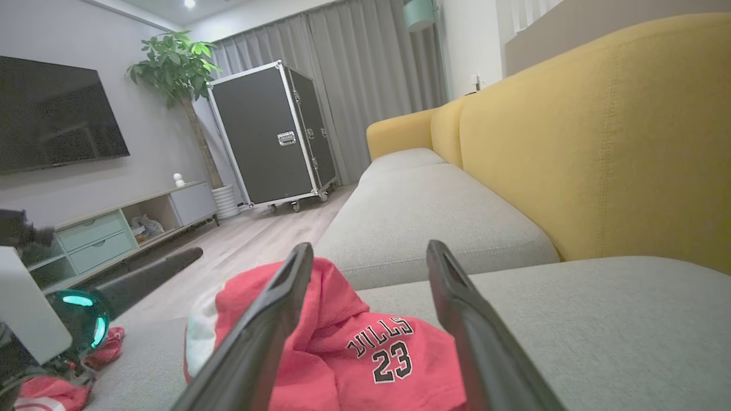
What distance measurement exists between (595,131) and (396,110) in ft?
10.341

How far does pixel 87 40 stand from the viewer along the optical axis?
7.081ft

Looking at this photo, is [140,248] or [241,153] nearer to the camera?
[140,248]

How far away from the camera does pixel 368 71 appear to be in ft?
10.657

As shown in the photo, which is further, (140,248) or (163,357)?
(140,248)

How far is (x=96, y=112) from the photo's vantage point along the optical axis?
6.929ft

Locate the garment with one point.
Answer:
[365, 347]

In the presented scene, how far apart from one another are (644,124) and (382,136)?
239.3 centimetres

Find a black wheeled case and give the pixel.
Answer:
(274, 137)

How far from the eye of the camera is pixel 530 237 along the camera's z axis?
57.3 cm

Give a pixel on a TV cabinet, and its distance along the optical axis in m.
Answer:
[114,228], 1.897 m

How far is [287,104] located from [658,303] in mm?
2604

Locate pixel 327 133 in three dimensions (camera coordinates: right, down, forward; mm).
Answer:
(-462, -1133, 3356)

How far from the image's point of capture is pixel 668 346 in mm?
228

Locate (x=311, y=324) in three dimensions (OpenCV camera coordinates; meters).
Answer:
(-0.049, 0.086, 0.253)

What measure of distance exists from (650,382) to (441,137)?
75.57 inches

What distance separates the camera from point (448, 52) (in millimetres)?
2740

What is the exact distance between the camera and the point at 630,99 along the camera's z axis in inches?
15.97

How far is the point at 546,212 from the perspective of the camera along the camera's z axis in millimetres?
612

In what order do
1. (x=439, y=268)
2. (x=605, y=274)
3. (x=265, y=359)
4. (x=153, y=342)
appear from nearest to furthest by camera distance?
(x=265, y=359)
(x=439, y=268)
(x=605, y=274)
(x=153, y=342)
